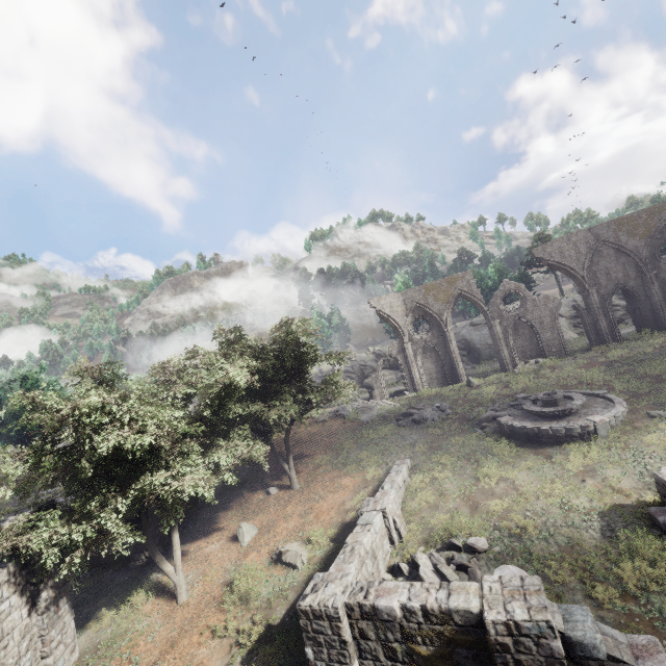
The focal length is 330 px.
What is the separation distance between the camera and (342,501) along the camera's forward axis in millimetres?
17000

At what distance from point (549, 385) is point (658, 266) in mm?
14516

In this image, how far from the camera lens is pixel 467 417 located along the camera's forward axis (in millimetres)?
22156

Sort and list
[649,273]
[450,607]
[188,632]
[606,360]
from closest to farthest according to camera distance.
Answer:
[450,607] < [188,632] < [606,360] < [649,273]

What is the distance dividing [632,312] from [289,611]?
3278 centimetres

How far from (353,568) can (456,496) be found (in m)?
6.87

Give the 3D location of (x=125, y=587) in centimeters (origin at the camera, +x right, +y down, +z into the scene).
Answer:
(-926, 1135, 1485)

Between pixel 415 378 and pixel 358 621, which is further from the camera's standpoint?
pixel 415 378

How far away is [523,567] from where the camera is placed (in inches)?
413

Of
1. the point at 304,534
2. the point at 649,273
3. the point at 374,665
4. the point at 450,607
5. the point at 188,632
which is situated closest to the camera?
the point at 450,607

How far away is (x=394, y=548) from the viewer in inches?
504

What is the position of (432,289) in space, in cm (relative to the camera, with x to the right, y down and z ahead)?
(936, -407, 3138)

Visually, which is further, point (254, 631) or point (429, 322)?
point (429, 322)

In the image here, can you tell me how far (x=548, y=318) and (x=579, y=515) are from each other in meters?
21.1

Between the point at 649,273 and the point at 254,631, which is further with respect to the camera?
the point at 649,273

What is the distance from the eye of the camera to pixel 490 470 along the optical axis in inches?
623

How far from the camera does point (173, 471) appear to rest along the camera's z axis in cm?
1180

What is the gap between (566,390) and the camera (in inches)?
807

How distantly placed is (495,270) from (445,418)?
4019 centimetres

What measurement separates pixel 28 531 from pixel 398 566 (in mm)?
12117

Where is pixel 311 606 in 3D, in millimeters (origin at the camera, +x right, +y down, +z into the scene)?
(-556, 7114, 8672)

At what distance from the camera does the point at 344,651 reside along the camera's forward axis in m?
8.27

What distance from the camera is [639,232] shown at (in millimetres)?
26641
